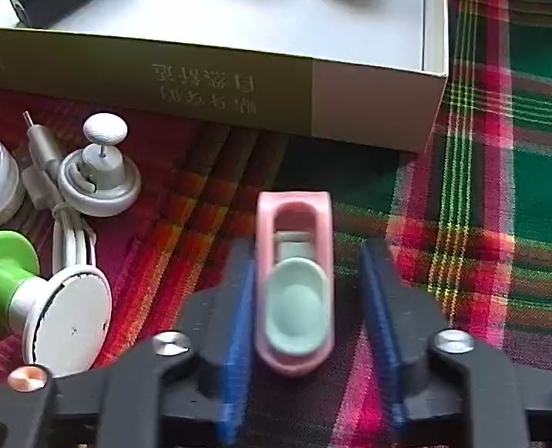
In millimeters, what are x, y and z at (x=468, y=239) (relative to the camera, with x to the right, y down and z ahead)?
(56, 6, 132)

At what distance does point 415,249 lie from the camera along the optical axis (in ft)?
0.437

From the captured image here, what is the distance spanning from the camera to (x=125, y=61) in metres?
0.139

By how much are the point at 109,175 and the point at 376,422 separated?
98 mm

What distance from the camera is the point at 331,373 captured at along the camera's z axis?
0.119 metres

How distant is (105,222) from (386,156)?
0.092m

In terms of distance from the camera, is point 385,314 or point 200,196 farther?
point 200,196

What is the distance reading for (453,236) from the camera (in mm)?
133

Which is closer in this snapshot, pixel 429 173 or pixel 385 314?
pixel 385 314

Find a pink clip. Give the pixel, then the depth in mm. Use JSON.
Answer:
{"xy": [297, 294], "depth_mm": 114}

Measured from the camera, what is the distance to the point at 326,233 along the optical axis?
0.394 feet

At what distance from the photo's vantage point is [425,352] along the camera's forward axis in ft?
0.260

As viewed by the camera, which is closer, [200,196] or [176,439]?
[176,439]

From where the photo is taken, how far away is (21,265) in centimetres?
11.4

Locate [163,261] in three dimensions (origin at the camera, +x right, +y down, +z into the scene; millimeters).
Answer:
(-33, 12, 136)

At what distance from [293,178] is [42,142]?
0.269 feet

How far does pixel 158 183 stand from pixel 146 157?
1.2 centimetres

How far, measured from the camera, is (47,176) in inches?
5.43
